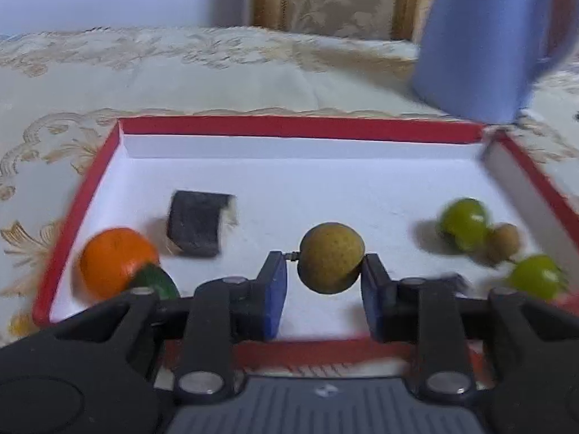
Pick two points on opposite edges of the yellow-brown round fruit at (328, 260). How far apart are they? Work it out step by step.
Real size ≈ 2.6 cm
Edge pixels: (319, 293), (340, 223)
Size in pixels = √((340 − 319)² + (293 − 223)²) = 73 px
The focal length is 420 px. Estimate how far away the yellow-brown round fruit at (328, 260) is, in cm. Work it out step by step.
Distance = focal length × real size / size in pixels = 420 × 2.6 / 73 = 15.0 cm
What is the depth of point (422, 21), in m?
1.01
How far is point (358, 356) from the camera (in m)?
0.17
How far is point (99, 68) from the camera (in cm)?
45.0
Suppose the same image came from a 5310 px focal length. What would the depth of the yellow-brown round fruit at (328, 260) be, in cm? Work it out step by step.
Distance = focal length × real size / size in pixels = 5310 × 2.6 / 73 = 189.1 cm
